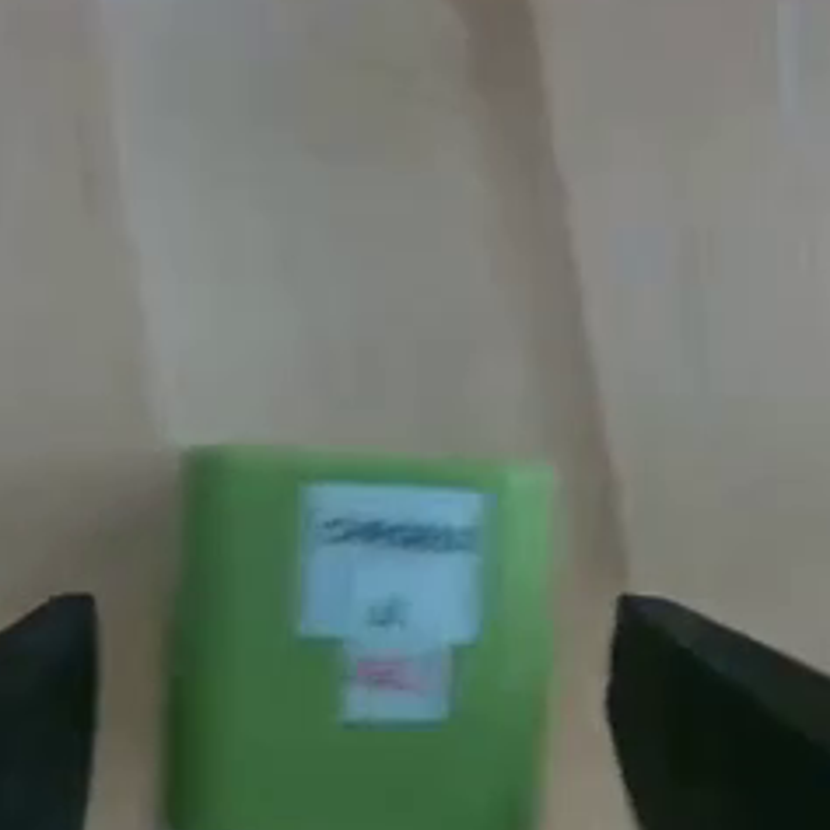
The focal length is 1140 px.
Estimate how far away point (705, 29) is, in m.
0.115
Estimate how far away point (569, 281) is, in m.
0.115
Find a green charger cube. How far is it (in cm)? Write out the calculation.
Pixel: (362, 618)
Edge pixels: (171, 683), (545, 705)
Size in the image = √((545 − 171)² + (705 − 683)²) = 375 px
True size ≈ 2.8 cm
Distance from the camera = focal length × true size / size in the image = 1140 × 2.8 / 375 = 8.5 cm
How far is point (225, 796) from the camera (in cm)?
8.4
